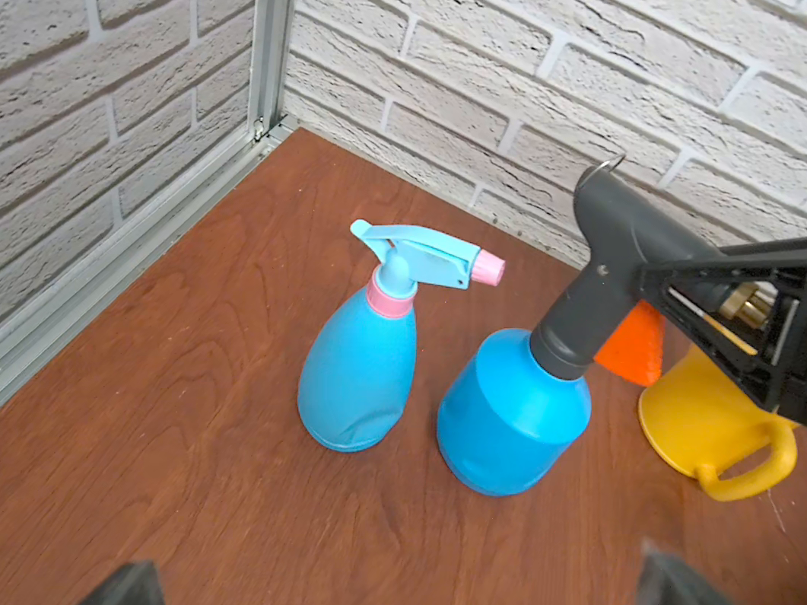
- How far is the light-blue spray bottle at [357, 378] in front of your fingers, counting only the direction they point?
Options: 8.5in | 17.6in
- 8.5in
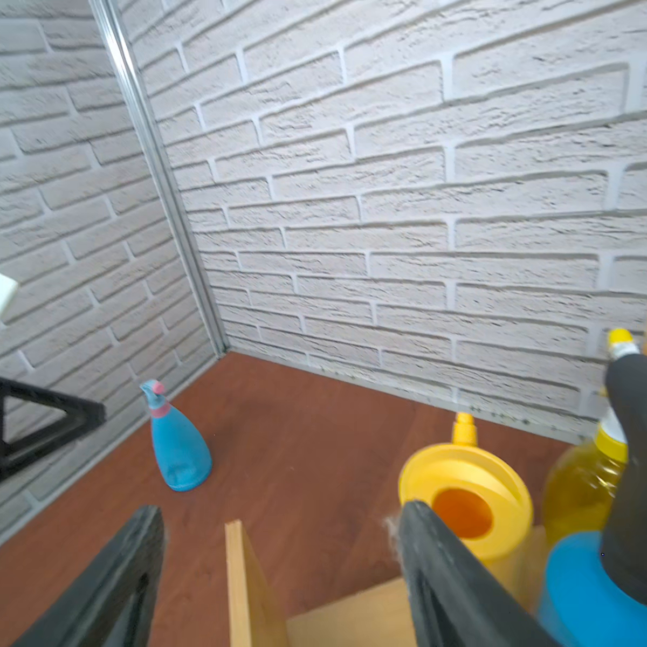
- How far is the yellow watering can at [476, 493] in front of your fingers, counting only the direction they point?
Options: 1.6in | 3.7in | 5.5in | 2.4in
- 5.5in
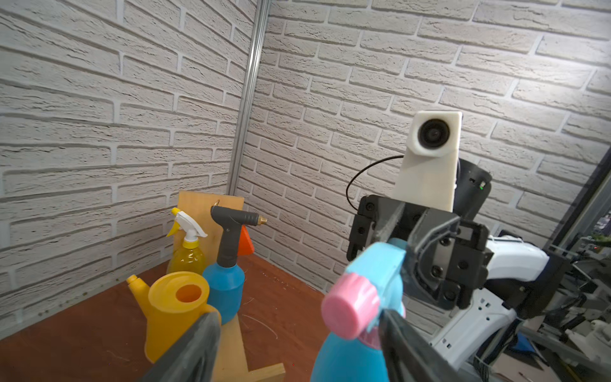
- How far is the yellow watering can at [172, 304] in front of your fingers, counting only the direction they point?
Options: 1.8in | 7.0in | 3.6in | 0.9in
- 7.0in
